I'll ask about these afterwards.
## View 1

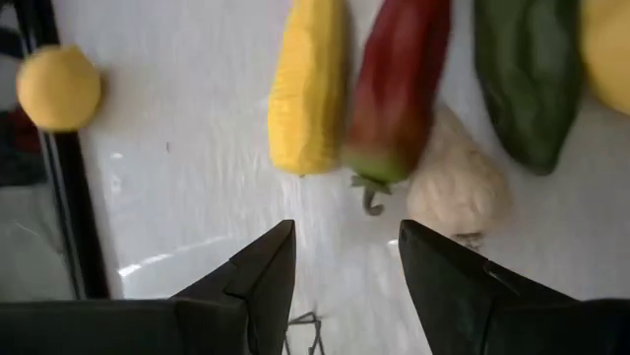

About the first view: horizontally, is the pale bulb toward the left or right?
Right.
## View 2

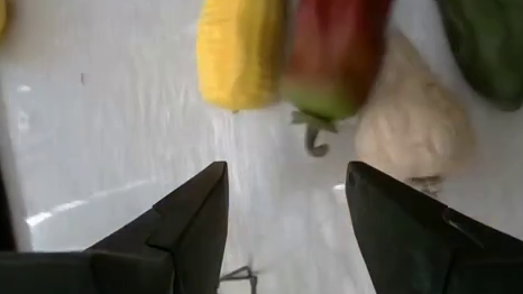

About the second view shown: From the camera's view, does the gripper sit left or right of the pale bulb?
Left.
